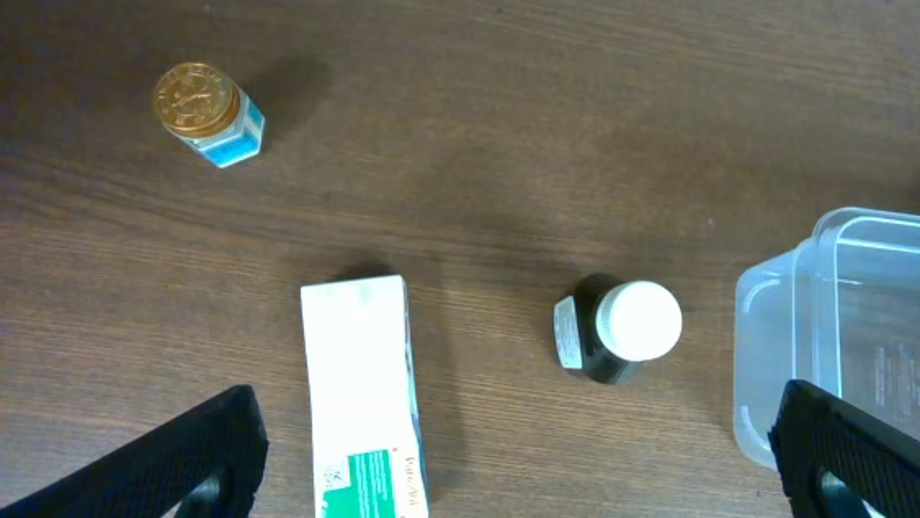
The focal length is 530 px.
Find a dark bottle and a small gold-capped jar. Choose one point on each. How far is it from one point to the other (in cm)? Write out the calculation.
Dark bottle: at (618, 319), depth ≈ 20.1 cm
Small gold-capped jar: at (205, 110), depth ≈ 26.6 cm
Difference across the image ≈ 21.8 cm
Depth difference = 26.6 - 20.1 = 6.5 cm
Distance = √(difference across the image² + depth difference²) = √(21.8² + 6.5²) = 22.7 cm
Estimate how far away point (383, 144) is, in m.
0.325
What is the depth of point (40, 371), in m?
0.271
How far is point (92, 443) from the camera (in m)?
0.265
